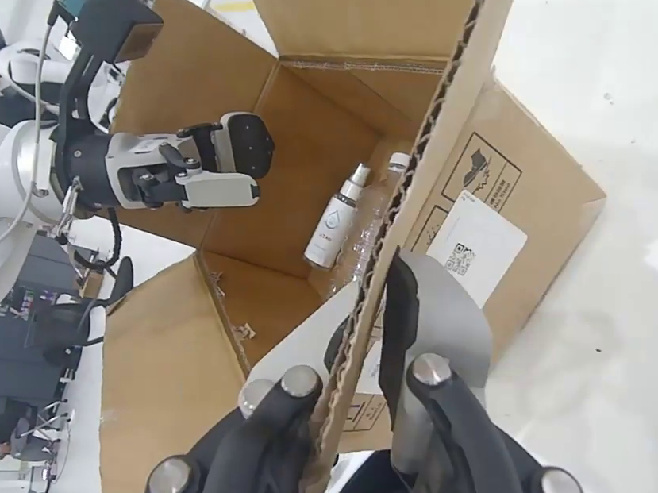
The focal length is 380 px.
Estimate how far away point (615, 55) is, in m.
0.29
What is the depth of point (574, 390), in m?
0.26
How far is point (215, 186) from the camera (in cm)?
25.5
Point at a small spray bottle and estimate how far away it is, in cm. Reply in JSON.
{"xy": [332, 230], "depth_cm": 44.5}
